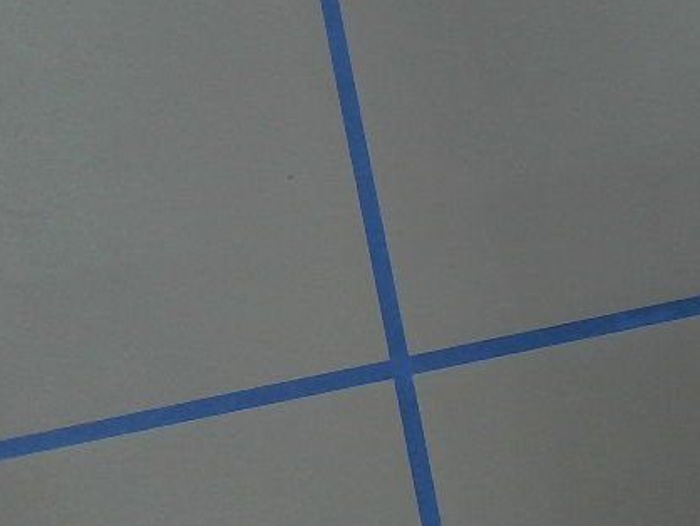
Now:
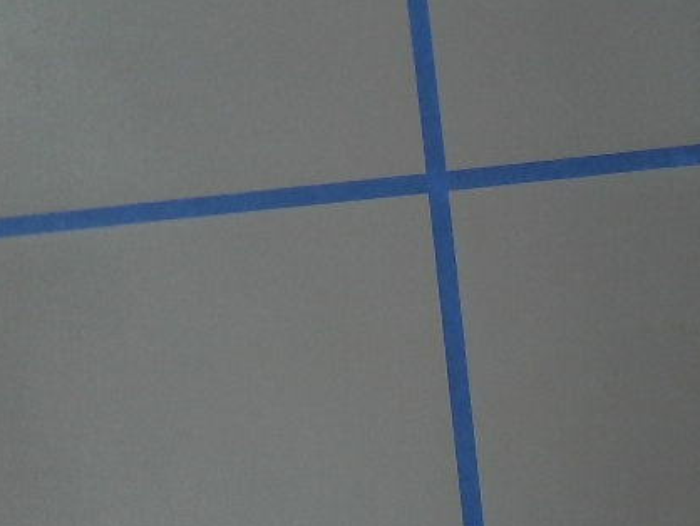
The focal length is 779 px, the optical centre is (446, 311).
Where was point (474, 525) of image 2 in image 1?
out of view
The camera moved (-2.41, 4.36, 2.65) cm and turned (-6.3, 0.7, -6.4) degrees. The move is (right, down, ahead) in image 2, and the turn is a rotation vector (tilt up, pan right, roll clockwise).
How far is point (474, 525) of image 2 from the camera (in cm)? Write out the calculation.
Match in image 1: out of view, so can't triangulate
Estimated depth ~ 37.8 cm
